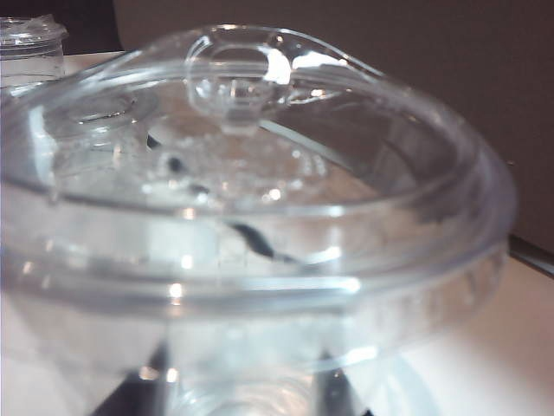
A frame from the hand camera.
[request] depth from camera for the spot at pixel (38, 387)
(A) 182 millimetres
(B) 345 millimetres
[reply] A
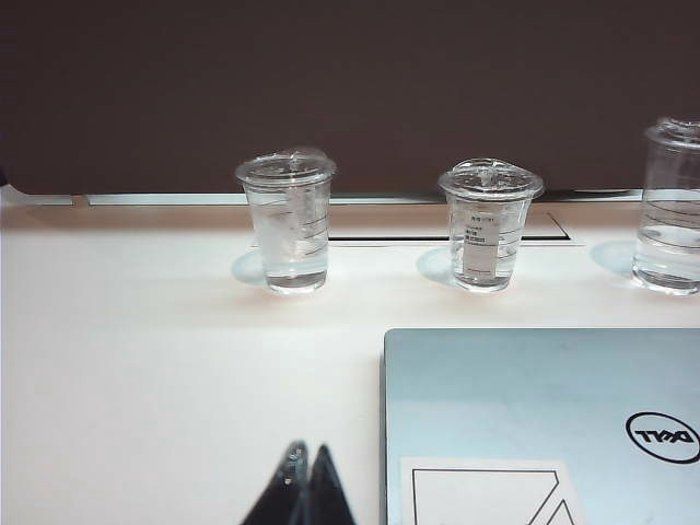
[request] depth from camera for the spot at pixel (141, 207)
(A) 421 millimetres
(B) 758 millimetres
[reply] B
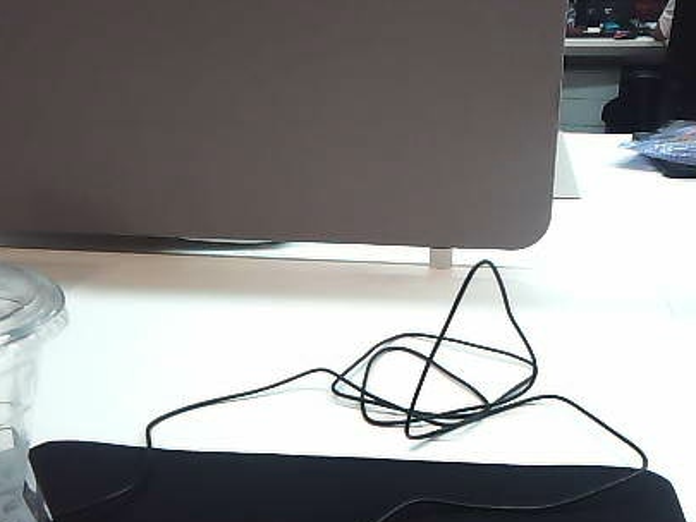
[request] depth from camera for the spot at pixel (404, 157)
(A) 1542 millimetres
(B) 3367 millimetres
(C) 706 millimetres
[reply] C
